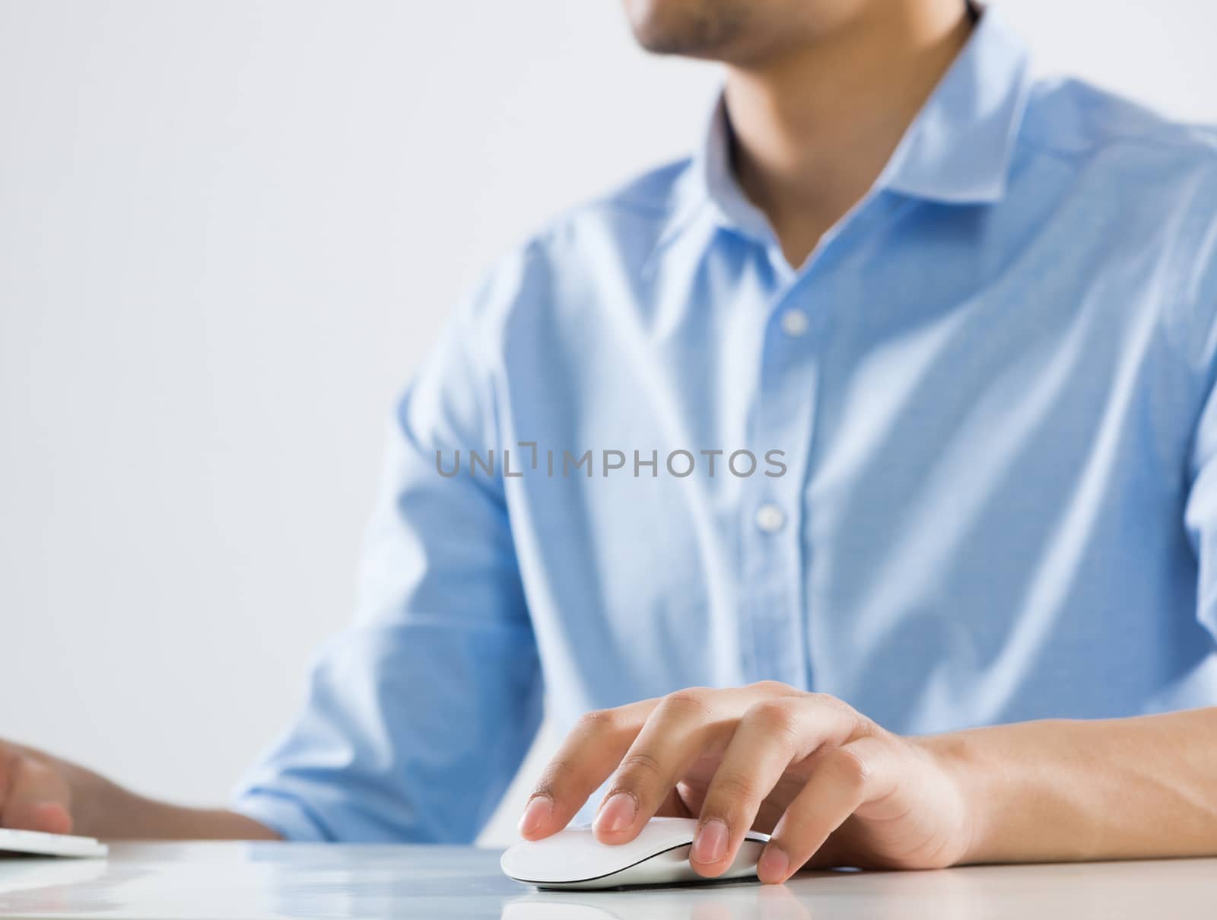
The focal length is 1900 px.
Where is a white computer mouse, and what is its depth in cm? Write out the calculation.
Location: (621, 859)
Edge pixels: (499, 864), (760, 852)
Apparent span = sqrt((760 - 499)^2 + (864 - 852)^2) = 261 px
Physical span: about 10.3 cm
Depth = focal length * physical span / apparent span = 1900 * 10.3 / 261 = 75.0 cm
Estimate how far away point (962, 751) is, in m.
0.860
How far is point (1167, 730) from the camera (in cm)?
91.7
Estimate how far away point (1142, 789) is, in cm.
88.3
